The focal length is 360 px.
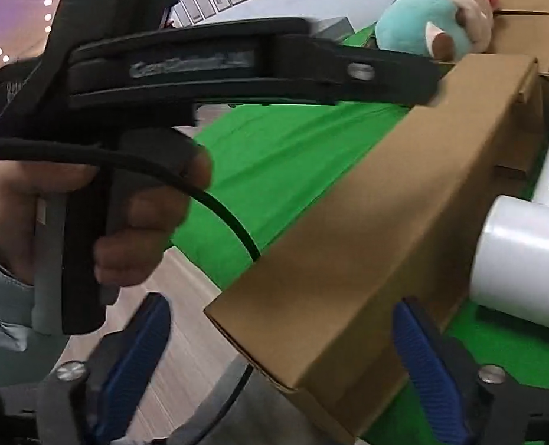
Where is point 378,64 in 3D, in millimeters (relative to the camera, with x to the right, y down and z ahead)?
(30, -45, 94)

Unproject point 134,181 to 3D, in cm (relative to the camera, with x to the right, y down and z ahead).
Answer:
(-5.5, -1.6, 13.3)

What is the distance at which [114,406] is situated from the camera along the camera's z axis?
0.235 feet

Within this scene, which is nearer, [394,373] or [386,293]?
[386,293]

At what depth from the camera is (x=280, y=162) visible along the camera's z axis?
0.386 meters

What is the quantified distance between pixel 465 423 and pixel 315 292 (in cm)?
7.6

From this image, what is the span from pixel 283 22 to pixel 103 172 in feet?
0.297

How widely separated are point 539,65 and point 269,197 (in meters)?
0.298

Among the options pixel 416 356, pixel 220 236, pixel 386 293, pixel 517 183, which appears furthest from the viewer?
pixel 220 236

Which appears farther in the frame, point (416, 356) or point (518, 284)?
point (518, 284)

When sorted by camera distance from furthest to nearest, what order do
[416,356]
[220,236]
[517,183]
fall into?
1. [220,236]
2. [517,183]
3. [416,356]

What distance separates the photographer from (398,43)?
28.5 cm

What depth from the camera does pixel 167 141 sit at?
13.2 cm

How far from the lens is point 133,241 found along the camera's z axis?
139 millimetres

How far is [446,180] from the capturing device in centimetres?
14.4

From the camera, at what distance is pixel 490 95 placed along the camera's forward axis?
0.568 feet

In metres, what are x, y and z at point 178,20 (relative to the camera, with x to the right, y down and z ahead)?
(-0.973, -1.998, 3.118)

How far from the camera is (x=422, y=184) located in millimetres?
149

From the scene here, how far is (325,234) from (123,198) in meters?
0.084

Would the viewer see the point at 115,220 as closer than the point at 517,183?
Yes

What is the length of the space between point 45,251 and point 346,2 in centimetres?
188.9

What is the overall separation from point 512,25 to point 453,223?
0.314m

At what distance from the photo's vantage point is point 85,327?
147 millimetres
